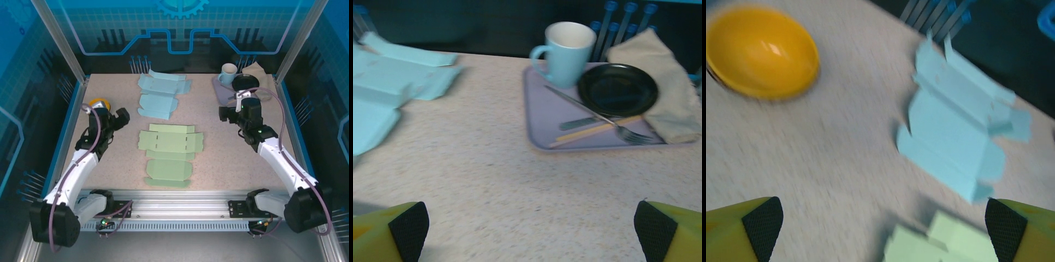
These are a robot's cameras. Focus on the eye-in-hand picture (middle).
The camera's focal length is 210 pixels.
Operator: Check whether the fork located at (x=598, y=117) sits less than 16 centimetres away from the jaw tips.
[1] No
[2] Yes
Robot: 1
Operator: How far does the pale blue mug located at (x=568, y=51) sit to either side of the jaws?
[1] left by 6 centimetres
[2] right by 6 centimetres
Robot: 2
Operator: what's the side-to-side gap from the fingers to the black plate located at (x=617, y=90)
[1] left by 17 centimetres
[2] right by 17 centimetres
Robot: 2
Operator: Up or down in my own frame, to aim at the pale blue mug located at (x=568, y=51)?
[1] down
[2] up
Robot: 2
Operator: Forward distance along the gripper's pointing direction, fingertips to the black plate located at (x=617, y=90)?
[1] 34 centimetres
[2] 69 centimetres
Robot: 1
